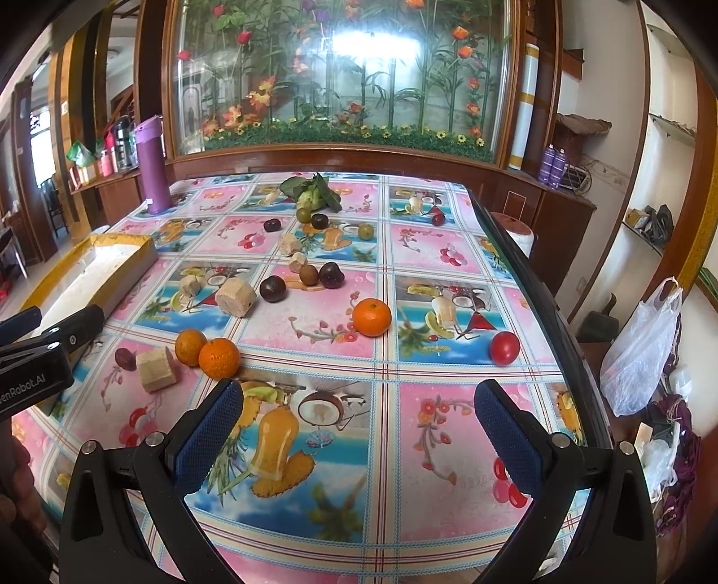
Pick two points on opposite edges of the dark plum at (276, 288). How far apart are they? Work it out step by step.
True size ≈ 2.9 cm
Endpoints: (260, 293), (286, 285)
Size in pixels = √((286 − 260)² + (293 − 285)²) = 27 px
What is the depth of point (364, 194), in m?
0.521
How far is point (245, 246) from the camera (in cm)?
36.4
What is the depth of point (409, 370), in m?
0.224
